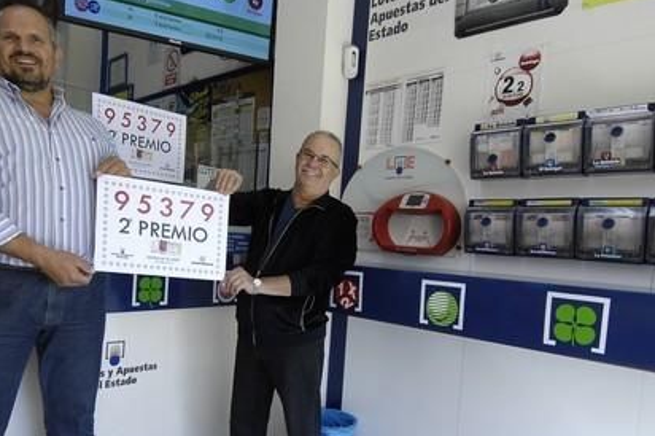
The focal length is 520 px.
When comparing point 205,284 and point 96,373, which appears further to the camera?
point 205,284

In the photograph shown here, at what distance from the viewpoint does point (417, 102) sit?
215 cm

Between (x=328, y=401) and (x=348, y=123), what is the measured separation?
127 centimetres

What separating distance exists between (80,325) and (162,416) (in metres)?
0.76

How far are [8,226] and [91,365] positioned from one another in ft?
1.76

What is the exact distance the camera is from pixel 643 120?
1493 millimetres

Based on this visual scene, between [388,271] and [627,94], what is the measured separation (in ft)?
3.06

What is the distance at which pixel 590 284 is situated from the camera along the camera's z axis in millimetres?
1608

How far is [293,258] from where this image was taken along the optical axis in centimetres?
176

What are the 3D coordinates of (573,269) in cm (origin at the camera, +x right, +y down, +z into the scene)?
(78, 17, 169)

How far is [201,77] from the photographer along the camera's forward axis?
3300mm

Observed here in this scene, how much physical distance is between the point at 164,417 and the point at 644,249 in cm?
184

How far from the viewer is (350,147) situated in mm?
2358

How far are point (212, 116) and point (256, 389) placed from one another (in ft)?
6.12

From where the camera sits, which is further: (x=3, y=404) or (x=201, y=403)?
(x=201, y=403)

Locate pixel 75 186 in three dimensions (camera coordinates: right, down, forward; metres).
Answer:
(-0.73, -0.09, 1.49)

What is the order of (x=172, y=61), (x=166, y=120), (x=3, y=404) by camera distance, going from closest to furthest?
(x=3, y=404), (x=166, y=120), (x=172, y=61)

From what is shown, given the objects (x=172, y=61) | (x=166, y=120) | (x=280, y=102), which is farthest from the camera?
(x=172, y=61)

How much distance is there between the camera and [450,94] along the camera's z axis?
205cm

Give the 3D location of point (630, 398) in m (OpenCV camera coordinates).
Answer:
(0.92, 0.55, 1.59)

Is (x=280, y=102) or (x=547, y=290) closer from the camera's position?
(x=547, y=290)

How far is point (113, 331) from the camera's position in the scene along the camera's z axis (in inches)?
75.7

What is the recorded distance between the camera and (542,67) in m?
1.81
